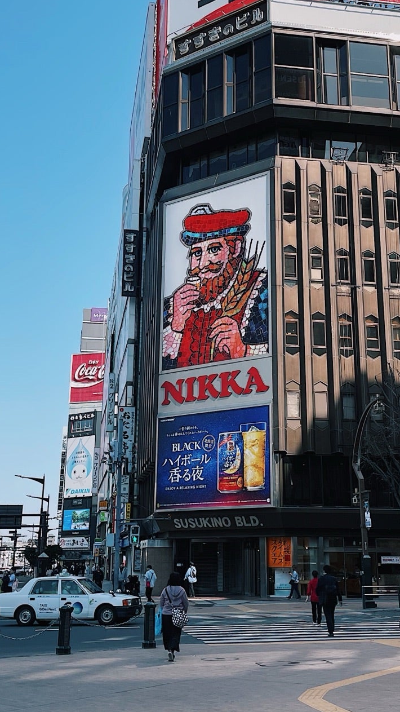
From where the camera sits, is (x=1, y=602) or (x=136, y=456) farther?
(x=136, y=456)

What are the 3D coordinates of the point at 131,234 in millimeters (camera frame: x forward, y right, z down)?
(77054, -6301, -11214)

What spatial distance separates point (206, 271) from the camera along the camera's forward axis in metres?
52.5

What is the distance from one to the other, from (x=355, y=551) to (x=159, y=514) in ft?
38.8

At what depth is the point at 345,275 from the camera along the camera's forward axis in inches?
2011

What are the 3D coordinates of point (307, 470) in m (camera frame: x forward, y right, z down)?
(48.40, 6.18, 6.57)

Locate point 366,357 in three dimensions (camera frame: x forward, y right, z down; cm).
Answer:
(4979, 992, 6)

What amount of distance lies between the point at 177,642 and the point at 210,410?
33.0m

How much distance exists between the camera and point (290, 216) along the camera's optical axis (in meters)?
51.0

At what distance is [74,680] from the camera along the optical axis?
14.4m

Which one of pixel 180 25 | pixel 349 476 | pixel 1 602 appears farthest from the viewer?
pixel 180 25

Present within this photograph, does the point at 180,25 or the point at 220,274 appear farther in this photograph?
the point at 180,25

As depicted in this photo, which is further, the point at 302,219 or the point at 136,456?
the point at 136,456

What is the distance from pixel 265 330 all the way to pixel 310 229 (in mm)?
7095

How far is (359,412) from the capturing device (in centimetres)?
4877

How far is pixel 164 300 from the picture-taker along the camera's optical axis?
54158 millimetres

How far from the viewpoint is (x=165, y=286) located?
5422 cm

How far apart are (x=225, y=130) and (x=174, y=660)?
42938 mm

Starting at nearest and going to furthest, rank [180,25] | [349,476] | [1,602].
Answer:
[1,602], [349,476], [180,25]

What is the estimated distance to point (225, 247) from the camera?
2059 inches

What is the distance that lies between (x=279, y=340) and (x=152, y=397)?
38.6 feet

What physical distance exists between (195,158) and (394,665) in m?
46.3

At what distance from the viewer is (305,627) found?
25864 millimetres
